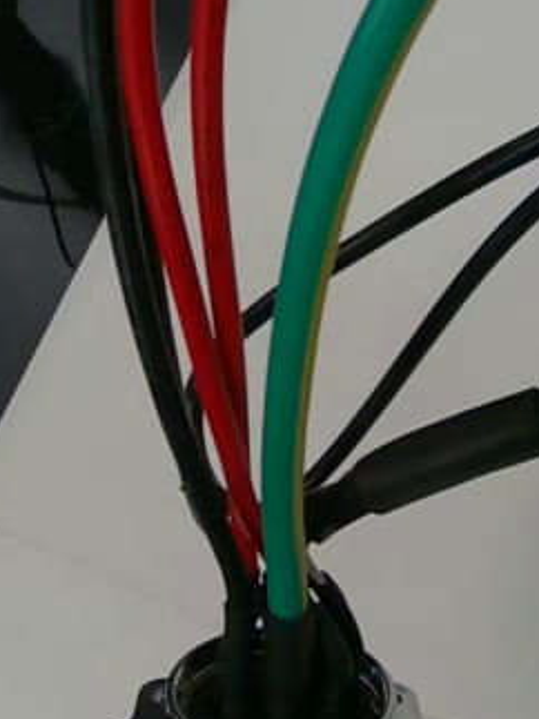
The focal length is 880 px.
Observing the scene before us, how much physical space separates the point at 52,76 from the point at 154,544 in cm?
40.9

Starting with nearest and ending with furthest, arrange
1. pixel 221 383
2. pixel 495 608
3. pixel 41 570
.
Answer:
pixel 221 383, pixel 495 608, pixel 41 570

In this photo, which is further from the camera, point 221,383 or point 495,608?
point 495,608

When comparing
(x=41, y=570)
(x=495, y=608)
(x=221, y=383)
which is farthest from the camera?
(x=41, y=570)

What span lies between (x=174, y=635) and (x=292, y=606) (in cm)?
23.9

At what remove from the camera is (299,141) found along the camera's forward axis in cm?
38.0

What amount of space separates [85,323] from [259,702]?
0.961 ft

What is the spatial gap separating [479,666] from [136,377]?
0.170 m

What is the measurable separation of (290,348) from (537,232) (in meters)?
0.287

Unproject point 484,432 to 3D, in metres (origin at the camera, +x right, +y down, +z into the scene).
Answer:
(0.020, 0.007, 0.079)

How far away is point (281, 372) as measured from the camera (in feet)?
0.248

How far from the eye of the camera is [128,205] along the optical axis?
0.078m

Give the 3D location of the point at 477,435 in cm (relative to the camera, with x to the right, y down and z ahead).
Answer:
(1.9, 0.7, 8.0)

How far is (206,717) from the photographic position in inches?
3.73

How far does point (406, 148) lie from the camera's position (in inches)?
14.41

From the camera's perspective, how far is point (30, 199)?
1.291 meters

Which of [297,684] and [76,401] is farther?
[76,401]

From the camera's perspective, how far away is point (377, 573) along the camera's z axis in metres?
0.304

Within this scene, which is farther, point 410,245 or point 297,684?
point 410,245

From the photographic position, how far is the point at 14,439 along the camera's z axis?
0.354 meters

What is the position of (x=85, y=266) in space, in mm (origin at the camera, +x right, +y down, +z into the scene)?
(-78, -40, 380)

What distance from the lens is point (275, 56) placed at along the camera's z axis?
40.0 centimetres

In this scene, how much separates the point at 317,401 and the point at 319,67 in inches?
6.15
